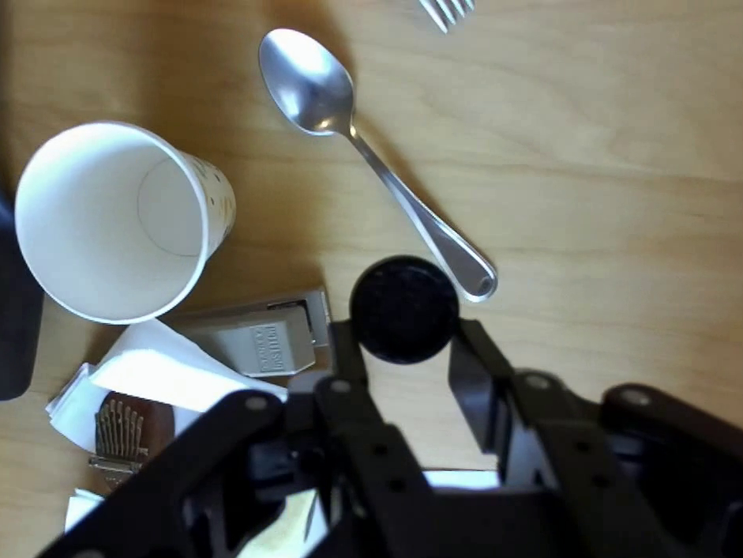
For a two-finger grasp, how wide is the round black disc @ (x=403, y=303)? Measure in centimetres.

Maybe 3.1 cm.

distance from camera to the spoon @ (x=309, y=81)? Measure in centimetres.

The spoon @ (x=309, y=81) sits about 32.2 cm away.

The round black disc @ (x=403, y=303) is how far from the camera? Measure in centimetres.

16.9 cm, roughly.

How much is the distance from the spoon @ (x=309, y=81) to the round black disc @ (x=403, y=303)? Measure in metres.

0.195 m or so.

